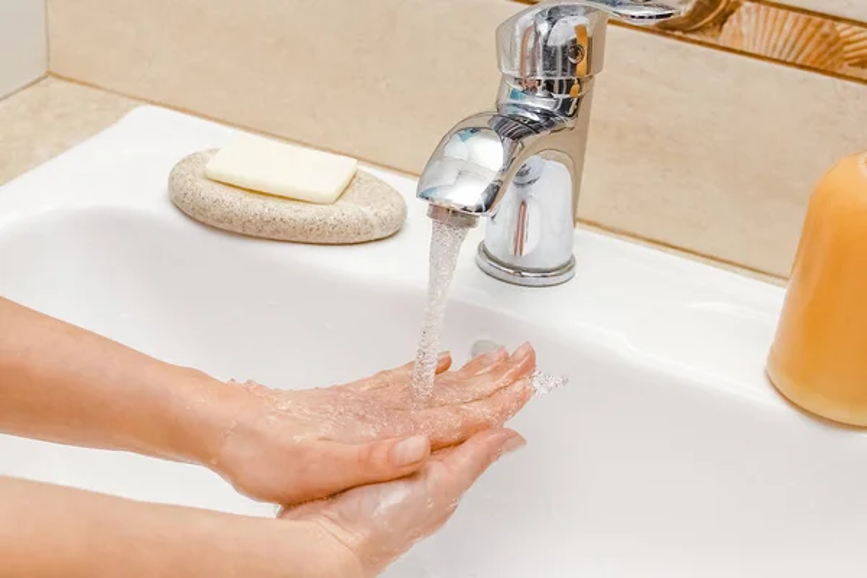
I need the length of the chrome faucet base located at (522,272). A rough figure will do.
=> 2 inches.
Hey, which is nearer the camera, the bar of soap located at (282,169) or the faucet spout located at (477,162)?
=> The faucet spout.
Length of the speckled stone soap dish located at (285,214) (longest side)? A rough figure will do.
=> 5 inches.
Determine whether the faucet spout located at (477,162) is wider than 1 inch.
=> Yes.
